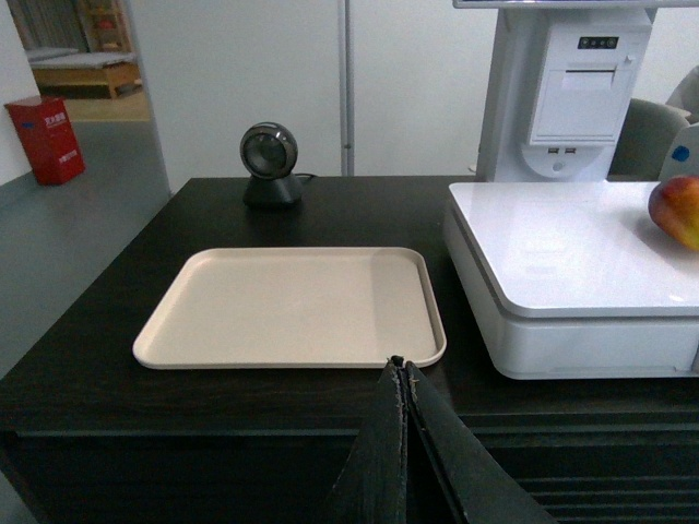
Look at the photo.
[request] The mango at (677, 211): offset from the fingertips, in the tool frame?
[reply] Right: 29.3 centimeters, down: 9.1 centimeters, forward: 30.4 centimeters
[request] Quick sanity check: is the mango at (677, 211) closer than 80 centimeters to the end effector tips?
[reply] Yep
